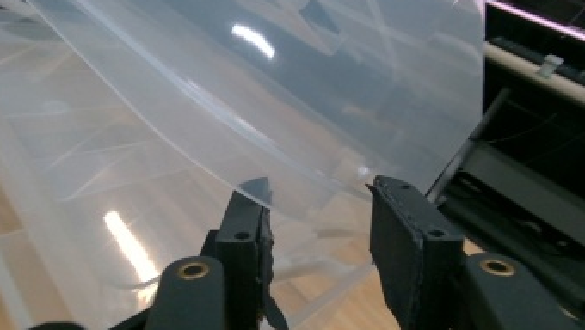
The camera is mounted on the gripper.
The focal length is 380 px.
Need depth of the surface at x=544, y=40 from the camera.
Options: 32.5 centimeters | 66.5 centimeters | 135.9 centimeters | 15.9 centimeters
135.9 centimeters
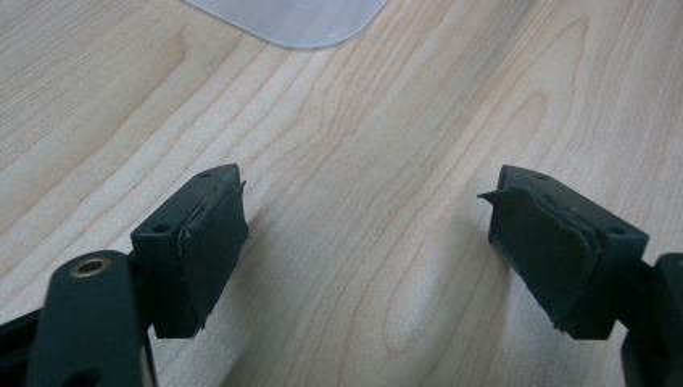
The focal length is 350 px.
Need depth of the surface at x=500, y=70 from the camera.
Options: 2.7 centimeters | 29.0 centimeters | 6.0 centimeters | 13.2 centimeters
13.2 centimeters
